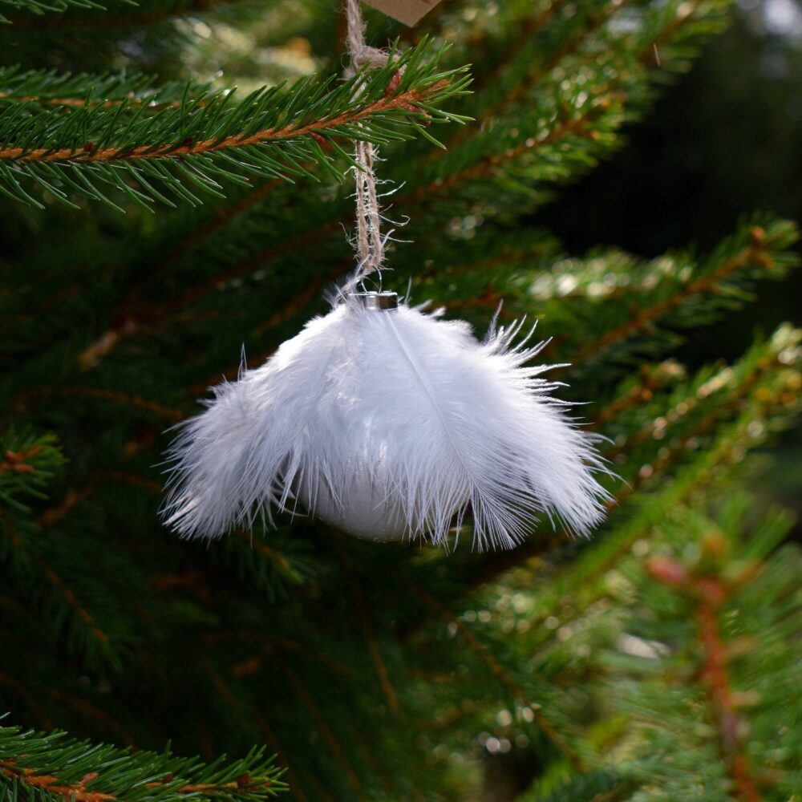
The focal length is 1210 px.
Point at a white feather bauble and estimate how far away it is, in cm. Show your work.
Position in the image: (388, 434)
Edges: (176, 440), (590, 437)
Apparent span = sqrt((590 - 176)^2 + (440 - 437)^2) = 414 px
Physical span ≈ 12.0 cm
Distance from the camera = focal length * physical span / apparent span = 1210 * 12.0 / 414 = 35.1 cm
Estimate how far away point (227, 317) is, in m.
0.459
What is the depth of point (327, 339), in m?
0.356
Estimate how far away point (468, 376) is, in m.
0.354
